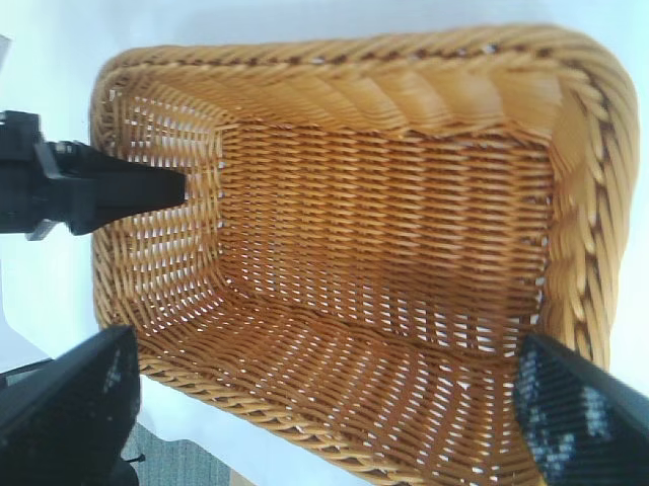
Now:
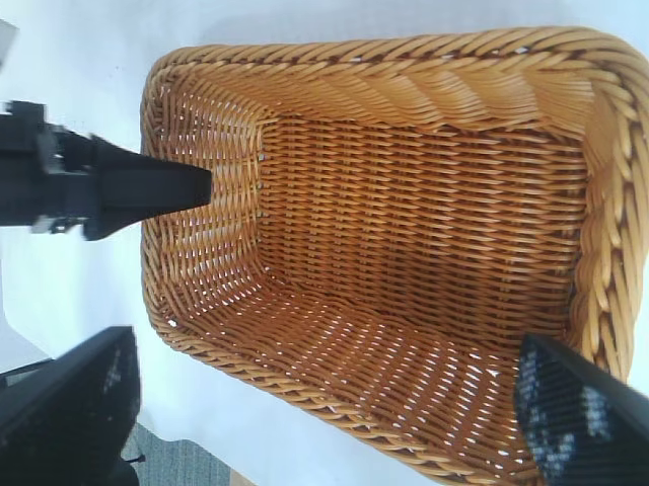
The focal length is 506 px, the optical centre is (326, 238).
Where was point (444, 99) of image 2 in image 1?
[410, 103]
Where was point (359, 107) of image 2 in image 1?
[322, 112]
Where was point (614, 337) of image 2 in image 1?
[589, 347]
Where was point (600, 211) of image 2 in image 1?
[570, 216]
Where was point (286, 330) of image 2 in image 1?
[250, 346]
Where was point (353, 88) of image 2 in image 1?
[316, 91]
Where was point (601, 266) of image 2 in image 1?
[576, 273]
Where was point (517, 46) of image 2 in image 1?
[484, 45]
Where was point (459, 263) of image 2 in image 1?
[428, 272]
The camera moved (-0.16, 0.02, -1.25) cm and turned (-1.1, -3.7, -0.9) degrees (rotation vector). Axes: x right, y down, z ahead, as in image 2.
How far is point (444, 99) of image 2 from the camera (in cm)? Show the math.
In image 1: (410, 103)
Lens distortion: small
With the camera's turn undone = (410, 103) rotated by (1.1, 3.7, 0.9) degrees = (447, 92)
Parallax in y = 92 - 99 = -7 px, too small to triangulate
Depth by eye: about 24.4 cm
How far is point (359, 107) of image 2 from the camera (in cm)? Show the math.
In image 1: (322, 112)
Lens distortion: small
With the camera's turn undone = (322, 112) rotated by (1.1, 3.7, 0.9) degrees = (357, 102)
Parallax in y = 102 - 107 = -5 px, too small to triangulate
Depth by eye: about 28.9 cm
